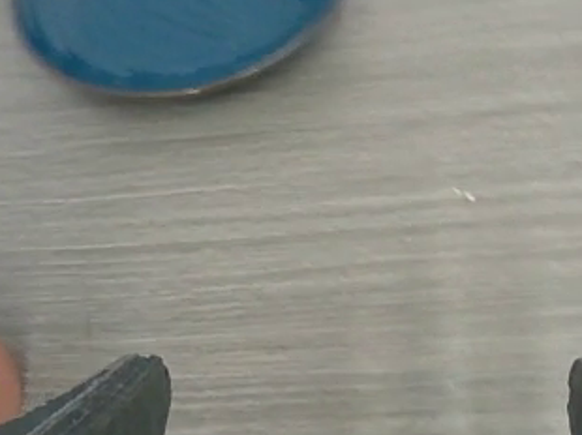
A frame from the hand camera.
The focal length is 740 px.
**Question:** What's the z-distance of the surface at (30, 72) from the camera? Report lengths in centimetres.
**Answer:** About 39.3cm.

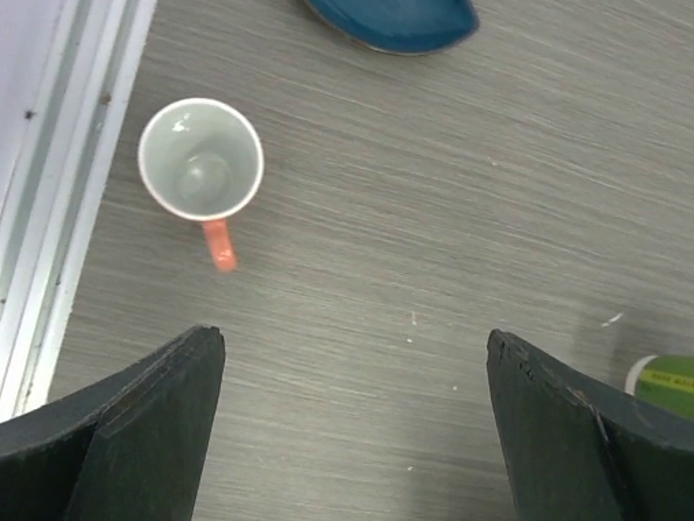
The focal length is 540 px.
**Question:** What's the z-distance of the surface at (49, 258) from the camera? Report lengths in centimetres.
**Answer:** About 37.5cm.

